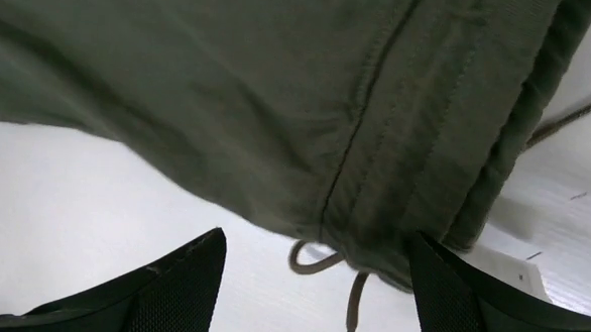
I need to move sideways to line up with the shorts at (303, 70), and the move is 0.6 cm to the left.
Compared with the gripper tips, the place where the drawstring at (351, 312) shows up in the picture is lower.
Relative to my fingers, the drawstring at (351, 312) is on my right.
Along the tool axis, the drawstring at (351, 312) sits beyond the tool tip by 2.0 cm.
